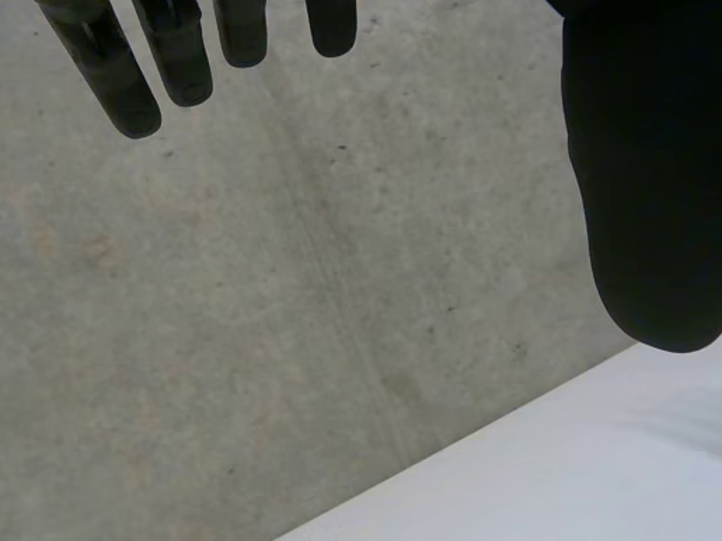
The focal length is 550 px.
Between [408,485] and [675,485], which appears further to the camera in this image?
[408,485]

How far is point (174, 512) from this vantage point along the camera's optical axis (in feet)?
2.158

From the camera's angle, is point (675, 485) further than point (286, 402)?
No

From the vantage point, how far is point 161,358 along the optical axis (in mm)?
658

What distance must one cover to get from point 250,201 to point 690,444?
1.800 feet

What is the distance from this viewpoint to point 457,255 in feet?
2.523

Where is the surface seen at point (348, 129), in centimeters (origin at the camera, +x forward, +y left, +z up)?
(73.0, 1.7, 18.9)

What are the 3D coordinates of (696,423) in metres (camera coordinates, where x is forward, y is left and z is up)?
(0.577, -0.346, -0.159)

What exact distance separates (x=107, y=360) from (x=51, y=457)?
0.123 m

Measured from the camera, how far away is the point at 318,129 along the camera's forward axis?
0.719m

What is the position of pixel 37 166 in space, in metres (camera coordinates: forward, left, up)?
(0.624, 0.376, 0.122)

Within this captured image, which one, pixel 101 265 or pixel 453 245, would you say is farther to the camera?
pixel 453 245

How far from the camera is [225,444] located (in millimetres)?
676

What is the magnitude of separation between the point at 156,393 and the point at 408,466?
33.8cm

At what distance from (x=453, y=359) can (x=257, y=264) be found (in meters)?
0.297

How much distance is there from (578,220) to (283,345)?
47.2cm

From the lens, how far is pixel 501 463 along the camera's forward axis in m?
0.651

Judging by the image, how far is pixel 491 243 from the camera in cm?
78.4

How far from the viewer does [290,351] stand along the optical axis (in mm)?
702

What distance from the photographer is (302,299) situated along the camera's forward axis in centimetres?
70.7

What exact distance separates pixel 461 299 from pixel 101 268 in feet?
1.529
